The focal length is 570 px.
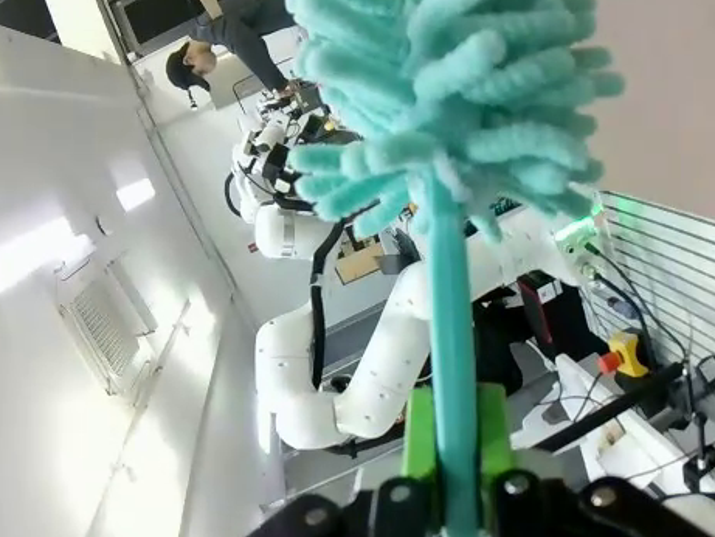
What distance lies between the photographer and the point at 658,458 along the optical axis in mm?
857

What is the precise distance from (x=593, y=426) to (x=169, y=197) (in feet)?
17.288

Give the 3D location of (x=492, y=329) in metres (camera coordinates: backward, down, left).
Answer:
(-2.654, 0.297, -0.650)

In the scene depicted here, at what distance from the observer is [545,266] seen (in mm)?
1006

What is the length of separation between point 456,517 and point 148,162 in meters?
5.619

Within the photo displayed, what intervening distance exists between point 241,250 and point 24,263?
12.070 feet

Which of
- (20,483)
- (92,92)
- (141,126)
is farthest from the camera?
(141,126)

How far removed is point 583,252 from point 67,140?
365.0 centimetres

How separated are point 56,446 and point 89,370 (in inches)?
23.69

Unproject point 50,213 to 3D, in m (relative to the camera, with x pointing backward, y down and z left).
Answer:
(-2.904, -0.313, 1.765)

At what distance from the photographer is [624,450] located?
0.961 meters

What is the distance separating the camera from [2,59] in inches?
114.23

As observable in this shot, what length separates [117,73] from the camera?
5333 mm

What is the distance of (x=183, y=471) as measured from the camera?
9.804 feet

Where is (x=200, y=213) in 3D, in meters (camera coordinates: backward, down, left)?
(-5.938, -0.594, 1.701)

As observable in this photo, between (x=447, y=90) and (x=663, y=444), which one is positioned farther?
(x=663, y=444)

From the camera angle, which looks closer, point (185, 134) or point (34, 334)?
point (34, 334)

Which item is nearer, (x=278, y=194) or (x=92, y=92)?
(x=278, y=194)

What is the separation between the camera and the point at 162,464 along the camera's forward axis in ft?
9.150

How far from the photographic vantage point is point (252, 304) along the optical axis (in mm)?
6264

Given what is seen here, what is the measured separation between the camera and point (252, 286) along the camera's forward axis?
621.2cm

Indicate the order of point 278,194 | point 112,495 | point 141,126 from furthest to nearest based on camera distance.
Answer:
1. point 141,126
2. point 112,495
3. point 278,194

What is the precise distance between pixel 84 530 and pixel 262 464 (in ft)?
8.013
